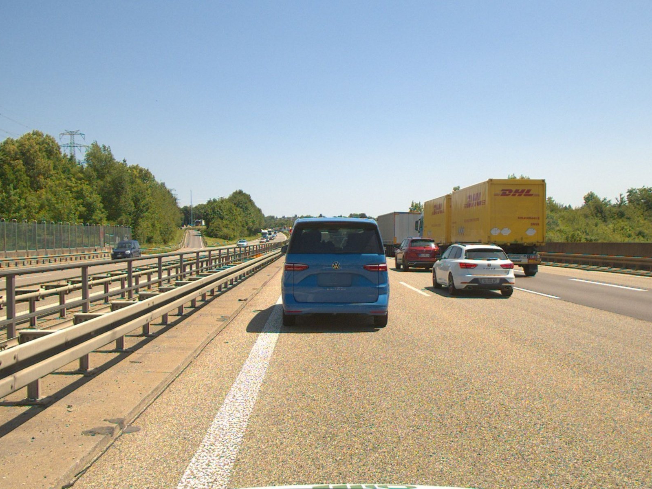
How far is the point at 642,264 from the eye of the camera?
33.2 meters

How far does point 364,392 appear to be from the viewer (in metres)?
6.66

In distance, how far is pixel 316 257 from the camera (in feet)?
35.6

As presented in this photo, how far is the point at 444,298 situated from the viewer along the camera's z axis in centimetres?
1698

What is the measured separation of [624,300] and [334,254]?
9.75 meters

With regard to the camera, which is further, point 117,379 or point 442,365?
point 442,365

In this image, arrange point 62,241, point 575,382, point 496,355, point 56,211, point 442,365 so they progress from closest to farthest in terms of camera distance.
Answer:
point 575,382 → point 442,365 → point 496,355 → point 62,241 → point 56,211

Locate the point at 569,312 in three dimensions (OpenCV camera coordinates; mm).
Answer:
(5257, 1396, 14186)

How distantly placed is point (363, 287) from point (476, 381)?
3885 millimetres

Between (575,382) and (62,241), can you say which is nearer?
(575,382)

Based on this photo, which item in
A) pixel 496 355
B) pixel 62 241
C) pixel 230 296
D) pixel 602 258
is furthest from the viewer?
pixel 62 241

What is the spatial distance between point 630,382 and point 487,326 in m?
4.47

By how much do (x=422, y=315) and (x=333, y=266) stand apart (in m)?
3.08

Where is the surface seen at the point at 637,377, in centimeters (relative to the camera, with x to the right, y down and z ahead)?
(351, 144, 740)

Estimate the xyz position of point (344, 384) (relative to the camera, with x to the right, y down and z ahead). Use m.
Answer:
(0.20, 1.40, 6.92)

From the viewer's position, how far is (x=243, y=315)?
13.0 meters

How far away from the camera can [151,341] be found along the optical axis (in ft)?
30.3

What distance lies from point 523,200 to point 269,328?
785 inches

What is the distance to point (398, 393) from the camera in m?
6.63

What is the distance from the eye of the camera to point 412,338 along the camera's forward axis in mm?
10334

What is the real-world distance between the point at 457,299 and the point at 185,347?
9837mm

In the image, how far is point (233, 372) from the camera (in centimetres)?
754

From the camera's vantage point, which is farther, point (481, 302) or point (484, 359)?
point (481, 302)
